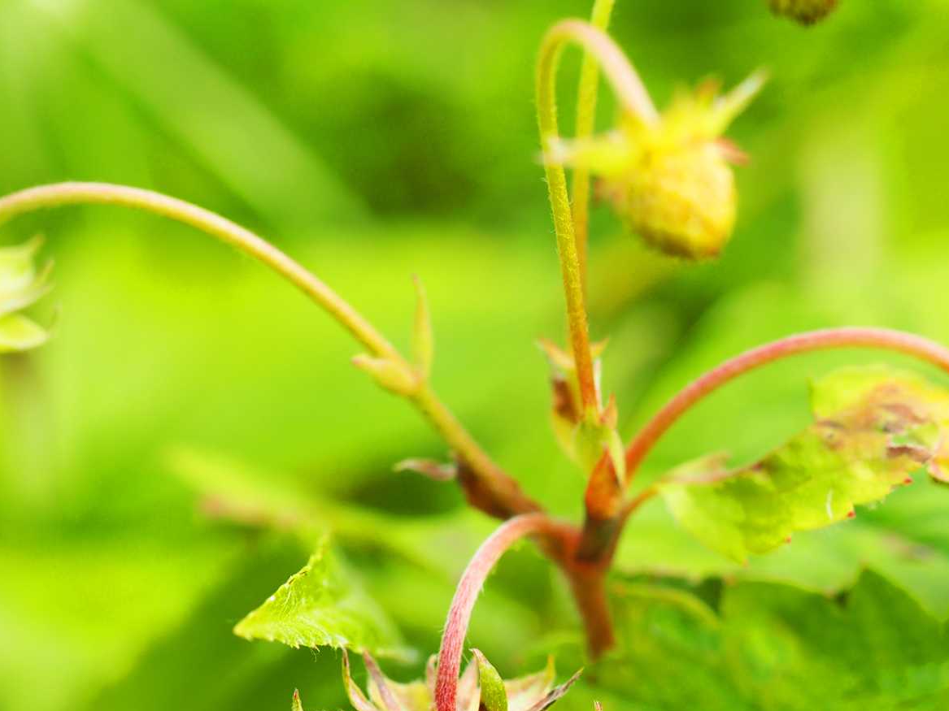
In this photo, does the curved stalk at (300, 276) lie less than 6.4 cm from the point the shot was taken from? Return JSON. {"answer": false}
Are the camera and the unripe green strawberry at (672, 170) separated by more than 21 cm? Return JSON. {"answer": false}
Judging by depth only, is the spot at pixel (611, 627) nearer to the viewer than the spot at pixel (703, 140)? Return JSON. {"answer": false}
